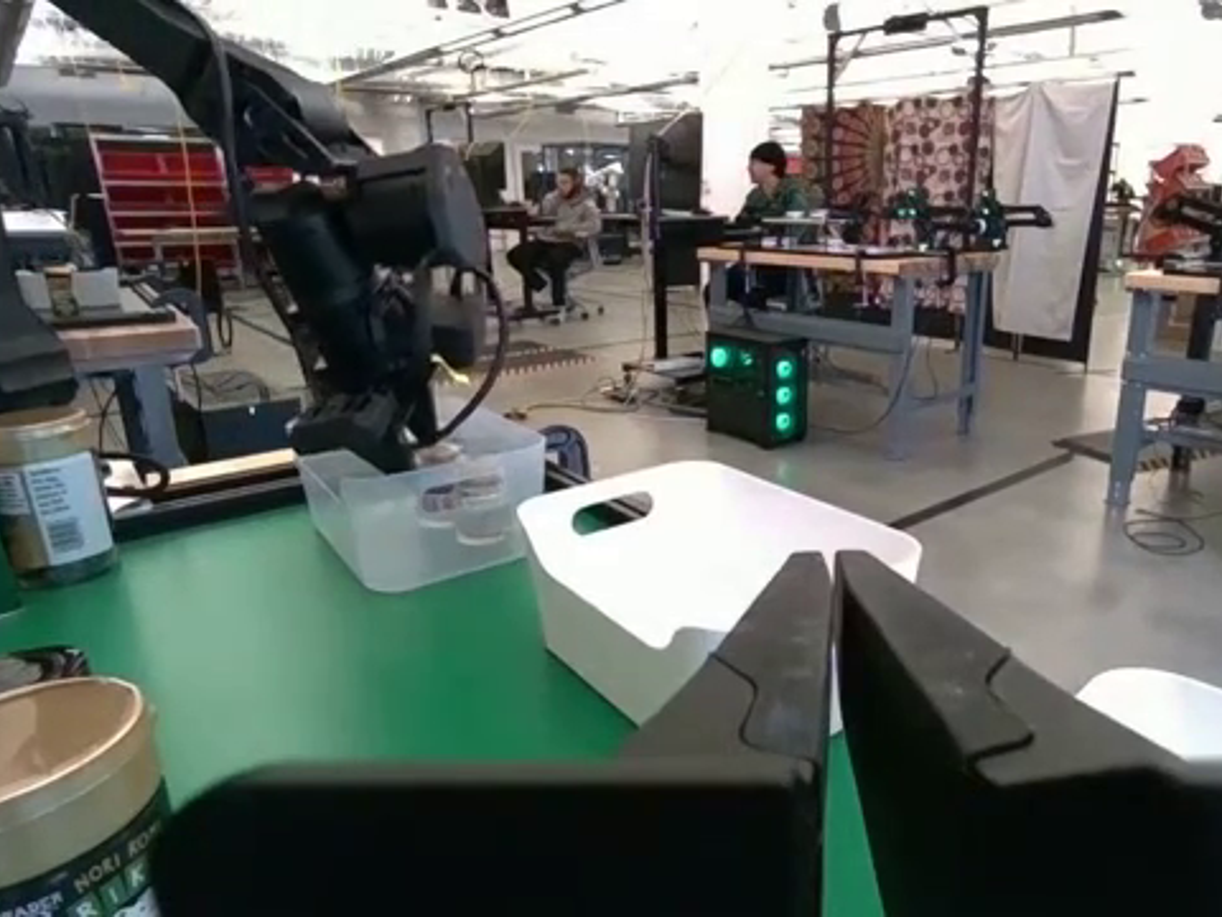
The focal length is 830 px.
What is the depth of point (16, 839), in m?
0.20
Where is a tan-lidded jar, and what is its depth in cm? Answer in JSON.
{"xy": [31, 444], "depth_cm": 53.0}
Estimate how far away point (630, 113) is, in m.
5.05
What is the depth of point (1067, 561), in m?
2.57
